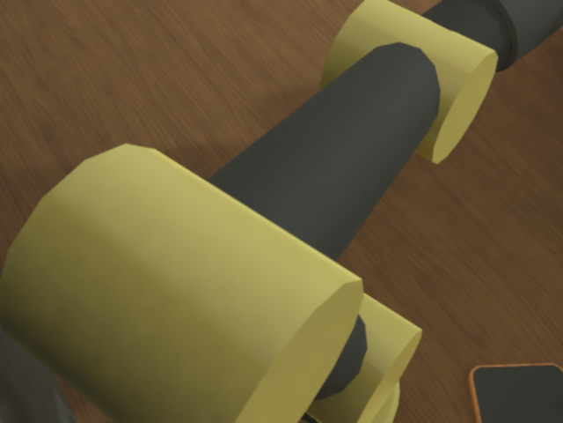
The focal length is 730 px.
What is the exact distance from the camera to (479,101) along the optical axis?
533 mm

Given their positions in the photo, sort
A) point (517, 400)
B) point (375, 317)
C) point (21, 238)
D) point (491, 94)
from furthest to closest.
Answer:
1. point (491, 94)
2. point (517, 400)
3. point (375, 317)
4. point (21, 238)

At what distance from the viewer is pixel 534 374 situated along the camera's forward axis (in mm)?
563

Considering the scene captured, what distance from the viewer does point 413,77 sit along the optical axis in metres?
0.438

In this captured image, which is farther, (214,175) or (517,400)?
(517,400)

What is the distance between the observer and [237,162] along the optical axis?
0.302m

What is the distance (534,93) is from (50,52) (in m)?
0.502

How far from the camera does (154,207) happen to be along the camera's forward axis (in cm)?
23.2

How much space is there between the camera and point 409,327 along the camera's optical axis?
45.9cm

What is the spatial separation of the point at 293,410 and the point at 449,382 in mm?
339

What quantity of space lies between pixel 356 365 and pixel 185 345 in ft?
0.734

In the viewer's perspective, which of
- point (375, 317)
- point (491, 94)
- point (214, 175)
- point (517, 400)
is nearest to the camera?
point (214, 175)

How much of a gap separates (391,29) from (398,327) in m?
0.196

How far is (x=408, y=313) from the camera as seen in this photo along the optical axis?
1.973ft

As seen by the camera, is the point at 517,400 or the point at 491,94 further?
the point at 491,94

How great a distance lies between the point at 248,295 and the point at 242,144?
0.498 m

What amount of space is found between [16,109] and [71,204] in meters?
0.542

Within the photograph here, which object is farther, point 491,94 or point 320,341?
point 491,94

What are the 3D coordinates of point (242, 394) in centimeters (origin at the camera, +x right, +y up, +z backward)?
(-1.1, -5.0, -20.3)

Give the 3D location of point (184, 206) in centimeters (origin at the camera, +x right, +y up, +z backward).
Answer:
(-3.1, 0.2, -23.6)

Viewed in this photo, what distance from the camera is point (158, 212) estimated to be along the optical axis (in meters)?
0.231

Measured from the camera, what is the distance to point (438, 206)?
2.172 feet

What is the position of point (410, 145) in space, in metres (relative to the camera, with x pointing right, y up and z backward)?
(0.072, 0.036, -0.408)
